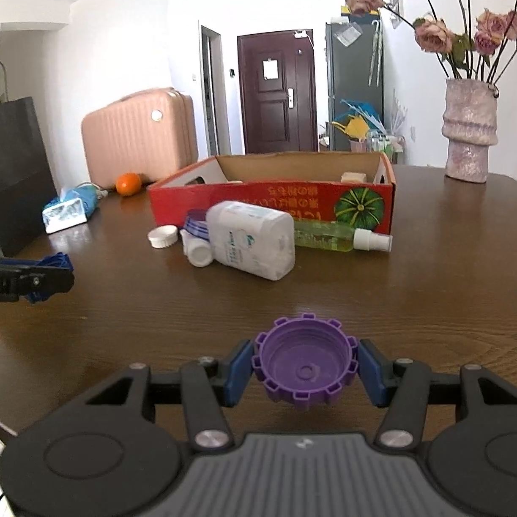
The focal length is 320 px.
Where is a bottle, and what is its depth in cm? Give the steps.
Pixel: (326, 235)
Edges: (341, 250), (344, 224)
Size in pixels = √((344 - 341)² + (250 - 224)²) = 26 px
Real size ≈ 2.9 cm
Distance = focal length × real size / size in pixels = 320 × 2.9 / 26 = 35.7 cm
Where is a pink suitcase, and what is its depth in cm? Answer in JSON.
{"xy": [146, 134], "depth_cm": 63.9}
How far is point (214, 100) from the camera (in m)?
3.623
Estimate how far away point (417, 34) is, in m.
0.422
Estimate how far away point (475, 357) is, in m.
0.204
